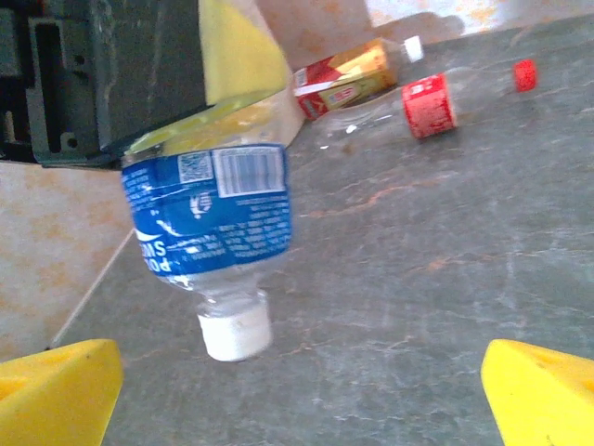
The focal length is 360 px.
For the white cap at x=236, y=334 to line up with the gripper, a person would need to move it in this view to the right.
To place the white cap at x=236, y=334 at the loose red cap at x=525, y=74, the robot would have to move it horizontally to the right in the image.
The white cap at x=236, y=334, compared to the red-labelled bottle, appears on the left side in the image.
the on-screen vertical direction for getting the red-labelled bottle to the white cap at x=236, y=334 is down
Pushing the white cap at x=236, y=334 to the loose red cap at x=525, y=74 moves it, in depth from the camera, farther
